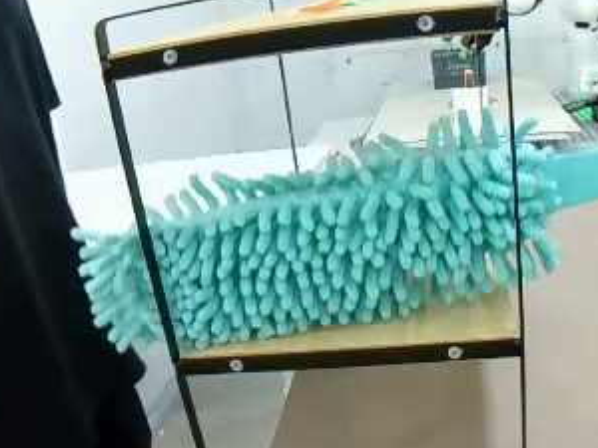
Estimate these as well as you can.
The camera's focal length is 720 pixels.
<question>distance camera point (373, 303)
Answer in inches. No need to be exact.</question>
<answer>Its depth is about 15 in.</answer>
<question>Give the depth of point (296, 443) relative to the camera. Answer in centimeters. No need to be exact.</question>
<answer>Somewhere near 58 cm.</answer>
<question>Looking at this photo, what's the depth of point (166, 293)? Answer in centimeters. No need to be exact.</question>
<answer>Somewhere near 39 cm.</answer>
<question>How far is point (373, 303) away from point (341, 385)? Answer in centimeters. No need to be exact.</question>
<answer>Estimated: 30 cm.</answer>
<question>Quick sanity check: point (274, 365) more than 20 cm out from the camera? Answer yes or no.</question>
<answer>Yes.</answer>
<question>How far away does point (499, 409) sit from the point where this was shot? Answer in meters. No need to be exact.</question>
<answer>That's 0.58 m.</answer>
